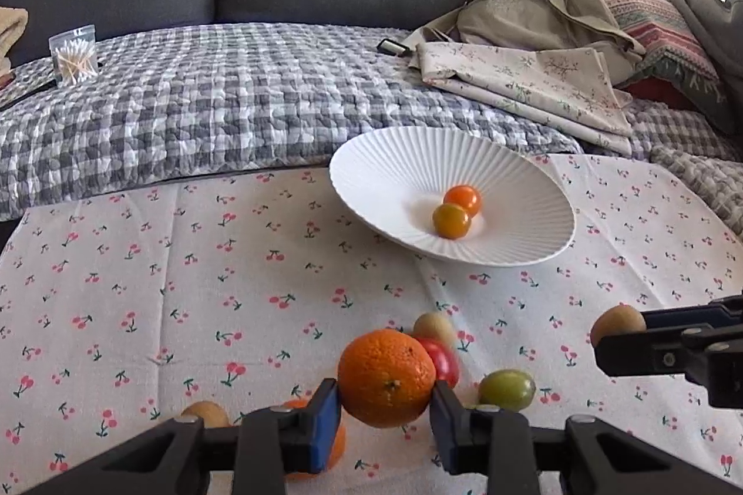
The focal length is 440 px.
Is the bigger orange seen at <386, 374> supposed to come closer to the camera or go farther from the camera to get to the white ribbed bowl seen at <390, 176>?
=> farther
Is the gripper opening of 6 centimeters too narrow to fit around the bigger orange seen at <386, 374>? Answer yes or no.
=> no
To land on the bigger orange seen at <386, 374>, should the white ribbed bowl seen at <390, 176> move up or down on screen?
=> down
